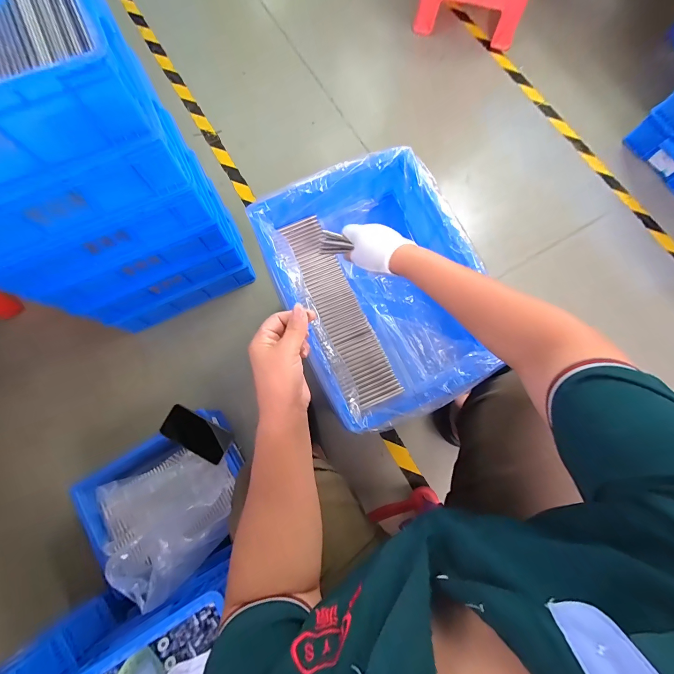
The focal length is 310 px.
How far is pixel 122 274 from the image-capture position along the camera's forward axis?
0.671m

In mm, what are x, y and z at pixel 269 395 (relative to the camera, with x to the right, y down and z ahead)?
(-68, 60, 313)

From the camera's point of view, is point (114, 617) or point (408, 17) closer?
point (114, 617)

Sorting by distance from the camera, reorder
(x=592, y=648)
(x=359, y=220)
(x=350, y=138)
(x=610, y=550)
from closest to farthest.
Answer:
(x=592, y=648)
(x=610, y=550)
(x=359, y=220)
(x=350, y=138)

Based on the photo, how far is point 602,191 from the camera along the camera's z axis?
964 mm

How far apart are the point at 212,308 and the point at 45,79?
2.148ft

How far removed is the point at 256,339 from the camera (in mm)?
341

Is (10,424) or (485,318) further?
(10,424)

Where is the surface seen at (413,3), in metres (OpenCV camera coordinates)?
(0.292, -1.276, 1.182)

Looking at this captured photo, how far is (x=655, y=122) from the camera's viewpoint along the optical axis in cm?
90.0

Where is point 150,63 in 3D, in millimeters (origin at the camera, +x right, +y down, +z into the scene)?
(-626, -917, 1034)

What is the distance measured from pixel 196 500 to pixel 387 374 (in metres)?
0.521

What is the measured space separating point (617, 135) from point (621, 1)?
3.409 ft

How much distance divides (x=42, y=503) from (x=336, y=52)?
206.4 centimetres

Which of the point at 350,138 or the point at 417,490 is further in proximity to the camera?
the point at 350,138

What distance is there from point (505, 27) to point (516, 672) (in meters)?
1.544

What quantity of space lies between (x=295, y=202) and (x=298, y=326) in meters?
0.291

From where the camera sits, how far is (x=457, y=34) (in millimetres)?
1057

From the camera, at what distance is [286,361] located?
0.323m

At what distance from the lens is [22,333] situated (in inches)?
37.58

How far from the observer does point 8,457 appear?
913mm

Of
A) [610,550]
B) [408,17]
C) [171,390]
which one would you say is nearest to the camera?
[610,550]

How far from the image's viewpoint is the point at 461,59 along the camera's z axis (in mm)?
1090
